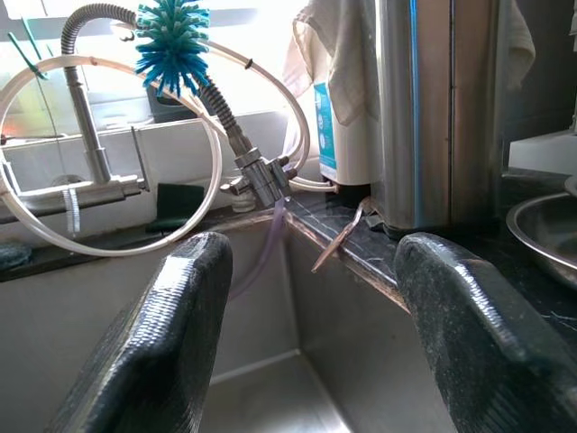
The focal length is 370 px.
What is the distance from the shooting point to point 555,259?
195 mm

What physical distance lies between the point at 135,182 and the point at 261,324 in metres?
0.261

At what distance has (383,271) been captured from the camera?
0.285 metres

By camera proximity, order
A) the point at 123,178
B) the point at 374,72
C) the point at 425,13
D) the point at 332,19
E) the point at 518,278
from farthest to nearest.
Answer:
the point at 123,178, the point at 332,19, the point at 374,72, the point at 425,13, the point at 518,278

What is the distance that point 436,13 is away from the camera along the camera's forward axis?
27.7 cm

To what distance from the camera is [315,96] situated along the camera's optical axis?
457 mm

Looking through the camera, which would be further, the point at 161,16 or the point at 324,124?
the point at 324,124

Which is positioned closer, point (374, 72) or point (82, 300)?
point (374, 72)

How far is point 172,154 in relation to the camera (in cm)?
47.1

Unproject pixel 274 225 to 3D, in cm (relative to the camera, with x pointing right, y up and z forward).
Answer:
(-2.2, -1.2, 47.6)

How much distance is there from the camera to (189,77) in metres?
0.290

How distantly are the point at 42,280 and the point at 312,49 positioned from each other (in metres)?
0.410

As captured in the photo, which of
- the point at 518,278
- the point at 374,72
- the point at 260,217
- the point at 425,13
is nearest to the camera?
the point at 518,278

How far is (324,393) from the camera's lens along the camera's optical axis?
46.3 cm

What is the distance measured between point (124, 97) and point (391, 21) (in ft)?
1.247

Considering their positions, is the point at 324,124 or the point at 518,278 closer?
the point at 518,278

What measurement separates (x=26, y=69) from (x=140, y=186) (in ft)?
0.527

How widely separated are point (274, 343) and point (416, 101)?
1.291ft

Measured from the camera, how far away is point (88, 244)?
17.10 inches

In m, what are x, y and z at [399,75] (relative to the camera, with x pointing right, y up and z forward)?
(0.091, 0.118, 0.297)

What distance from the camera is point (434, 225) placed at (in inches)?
12.79

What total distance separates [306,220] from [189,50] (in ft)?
0.719

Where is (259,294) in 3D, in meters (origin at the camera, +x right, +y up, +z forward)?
(-0.045, -0.111, 0.503)
